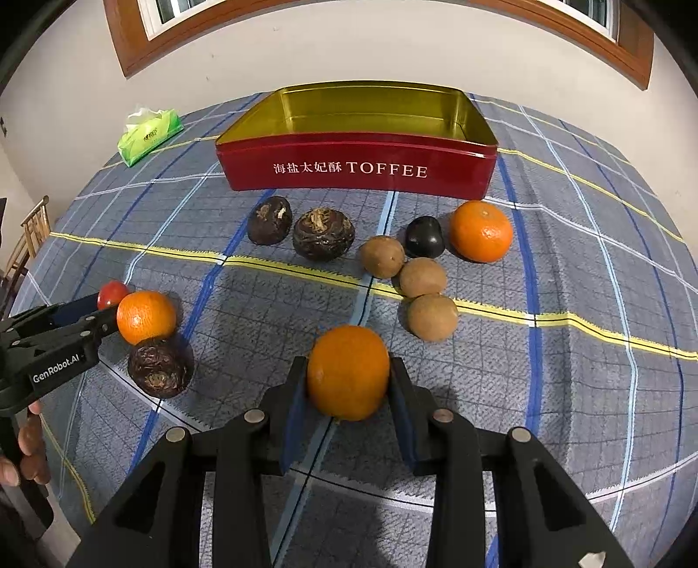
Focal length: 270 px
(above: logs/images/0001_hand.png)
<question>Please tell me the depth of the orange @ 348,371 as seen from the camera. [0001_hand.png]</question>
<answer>0.100 meters</answer>
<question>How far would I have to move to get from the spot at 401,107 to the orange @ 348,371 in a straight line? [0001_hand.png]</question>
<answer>0.308 meters</answer>
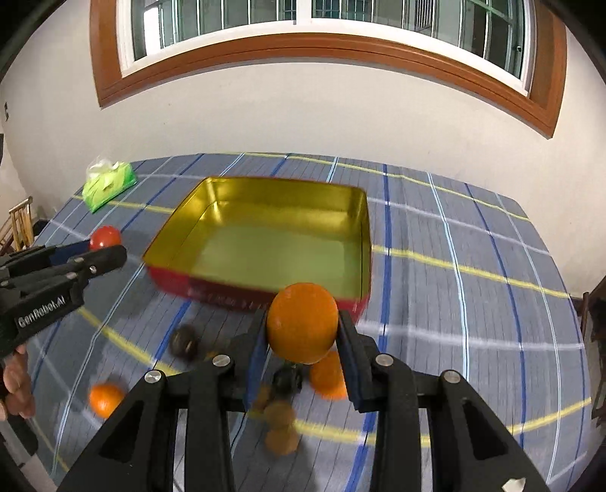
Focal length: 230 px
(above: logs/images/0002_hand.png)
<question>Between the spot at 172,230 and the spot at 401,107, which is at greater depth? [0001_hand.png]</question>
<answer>The spot at 401,107</answer>
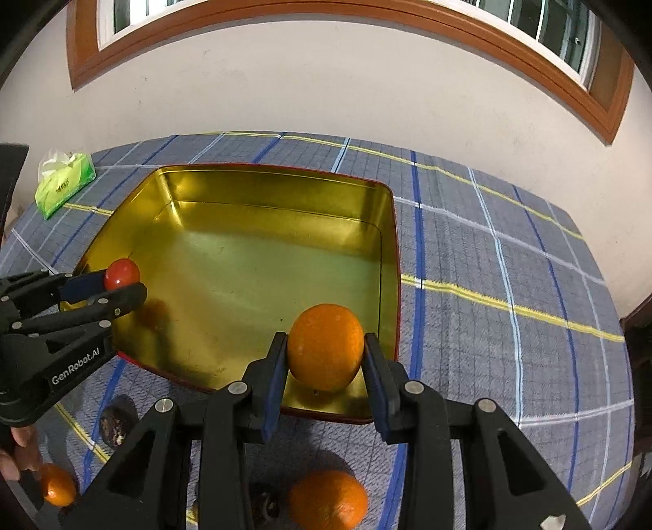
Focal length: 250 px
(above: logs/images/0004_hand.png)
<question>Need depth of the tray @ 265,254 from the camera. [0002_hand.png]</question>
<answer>0.279 meters</answer>
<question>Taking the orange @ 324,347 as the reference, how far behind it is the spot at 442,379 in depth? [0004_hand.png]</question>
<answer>0.051 meters</answer>
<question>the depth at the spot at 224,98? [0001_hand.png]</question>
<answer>0.538 meters</answer>
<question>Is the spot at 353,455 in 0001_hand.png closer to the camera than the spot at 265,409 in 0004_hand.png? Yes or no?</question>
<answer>No</answer>
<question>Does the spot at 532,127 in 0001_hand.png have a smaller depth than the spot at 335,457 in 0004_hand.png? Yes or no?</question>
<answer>No</answer>
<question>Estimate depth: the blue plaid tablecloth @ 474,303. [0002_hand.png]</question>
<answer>0.229 meters</answer>
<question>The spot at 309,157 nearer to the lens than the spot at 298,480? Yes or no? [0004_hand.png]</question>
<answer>No</answer>
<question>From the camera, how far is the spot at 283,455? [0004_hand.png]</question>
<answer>0.118 meters</answer>
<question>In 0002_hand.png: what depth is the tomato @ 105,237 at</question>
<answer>0.131 meters</answer>
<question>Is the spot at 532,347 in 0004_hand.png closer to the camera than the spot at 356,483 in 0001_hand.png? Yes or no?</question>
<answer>No</answer>
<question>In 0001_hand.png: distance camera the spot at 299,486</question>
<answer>0.101 meters</answer>
